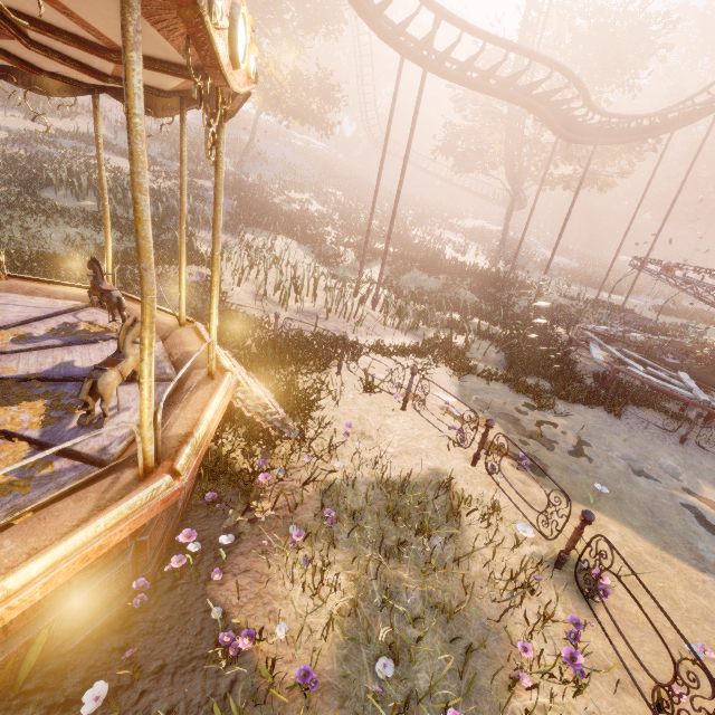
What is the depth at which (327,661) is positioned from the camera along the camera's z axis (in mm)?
3543

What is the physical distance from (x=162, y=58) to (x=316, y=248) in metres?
19.4

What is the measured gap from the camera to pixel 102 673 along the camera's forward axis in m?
3.11

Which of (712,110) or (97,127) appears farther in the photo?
(712,110)

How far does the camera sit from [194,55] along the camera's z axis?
10.5 feet

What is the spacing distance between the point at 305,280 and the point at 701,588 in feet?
46.0

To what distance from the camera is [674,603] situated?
4641 millimetres

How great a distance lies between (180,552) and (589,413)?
33.2 ft

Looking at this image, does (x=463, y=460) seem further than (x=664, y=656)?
Yes

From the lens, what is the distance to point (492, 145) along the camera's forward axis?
31.5 m

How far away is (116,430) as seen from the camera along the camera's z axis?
368 cm

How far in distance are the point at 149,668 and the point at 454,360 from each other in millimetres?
9405

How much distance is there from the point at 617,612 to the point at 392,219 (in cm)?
1204

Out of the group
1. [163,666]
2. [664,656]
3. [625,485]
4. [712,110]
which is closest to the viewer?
[163,666]

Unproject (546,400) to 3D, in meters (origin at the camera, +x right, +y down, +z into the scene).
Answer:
(4.85, 1.10, 9.16)

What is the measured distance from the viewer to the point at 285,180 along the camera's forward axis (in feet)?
116

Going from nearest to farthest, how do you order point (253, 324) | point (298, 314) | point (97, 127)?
point (97, 127)
point (253, 324)
point (298, 314)

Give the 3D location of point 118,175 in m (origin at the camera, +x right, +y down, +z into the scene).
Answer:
(-14.86, -11.31, 22.27)

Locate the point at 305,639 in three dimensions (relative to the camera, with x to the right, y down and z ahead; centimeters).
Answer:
(-54, 293, 371)

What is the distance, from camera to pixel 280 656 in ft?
11.7

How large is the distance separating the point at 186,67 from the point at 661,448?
11.7 metres

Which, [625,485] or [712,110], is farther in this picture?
[712,110]

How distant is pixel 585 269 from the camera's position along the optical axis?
150 feet
